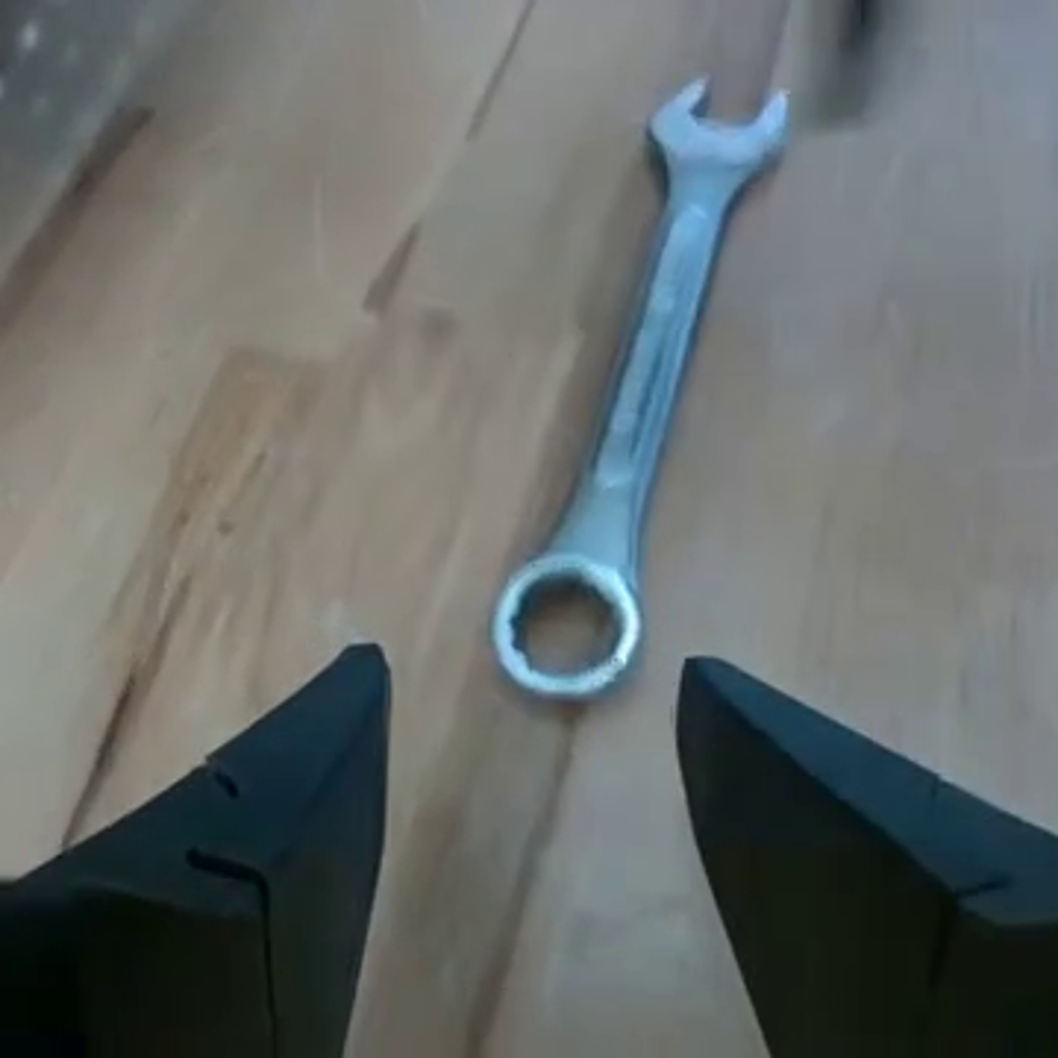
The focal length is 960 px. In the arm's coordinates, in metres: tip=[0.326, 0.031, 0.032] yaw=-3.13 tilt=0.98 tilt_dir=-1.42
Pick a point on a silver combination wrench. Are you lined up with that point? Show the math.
Silver combination wrench: pixel (639, 383)
Going straight down, the gripper lands at: (558, 783)
Offset right in the image ≈ 0.019 m
Offset up in the image ≈ 0.064 m
Image right, in the arm's axes = (cos(yaw), sin(yaw)) = (cos(-3.13), sin(-3.13)) = (-1.000, -0.012)
Image up, in the arm's axes = (-sin(yaw), cos(yaw)) = (0.012, -1.000)
Move = offset right × image right + offset up × image up = 0.019 × (-1.000, -0.012) + 0.064 × (0.012, -1.000) = (-0.018, -0.064) m
Target = tip + move = (0.326, 0.031) + (-0.018, -0.064) = (0.308, -0.033) m
Length of the move = √((-0.018)² + (-0.064)²) = 0.066 m
Lined up (within 0.02 m)? 0.066 ≥ 0.02, so no
